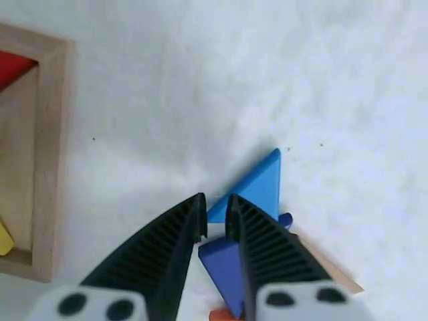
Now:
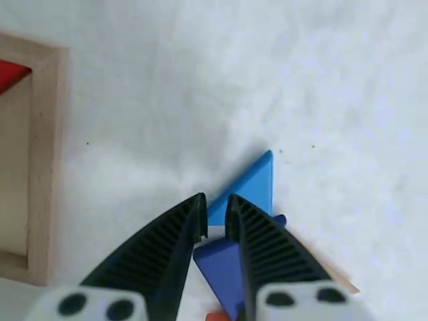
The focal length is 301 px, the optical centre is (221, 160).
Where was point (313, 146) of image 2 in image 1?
[321, 145]
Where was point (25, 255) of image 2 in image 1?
[29, 251]
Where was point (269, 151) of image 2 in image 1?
[277, 149]
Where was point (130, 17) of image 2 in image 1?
[138, 11]
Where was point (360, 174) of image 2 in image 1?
[368, 173]
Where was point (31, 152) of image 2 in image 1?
[36, 147]
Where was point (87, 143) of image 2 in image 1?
[93, 139]
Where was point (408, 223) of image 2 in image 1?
[414, 223]
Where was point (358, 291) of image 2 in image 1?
[362, 290]
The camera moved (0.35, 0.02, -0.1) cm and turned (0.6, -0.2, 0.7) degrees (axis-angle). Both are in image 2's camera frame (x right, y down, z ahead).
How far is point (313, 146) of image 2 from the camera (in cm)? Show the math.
In image 1: (321, 145)
Lens distortion: small
With the camera's turn undone = (321, 145) rotated by (-0.6, 0.2, -0.7) degrees = (322, 147)
Disparity in x = 322 - 313 = 9 px, too small to triangulate
Estimated depth ≈ 12.9 cm
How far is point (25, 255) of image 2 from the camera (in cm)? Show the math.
In image 1: (29, 251)
Lens distortion: small
With the camera's turn undone = (29, 251) rotated by (-0.6, 0.2, -0.7) degrees = (31, 257)
Disparity in x = 31 - 25 = 6 px, too small to triangulate
Estimated depth ≈ 15.3 cm
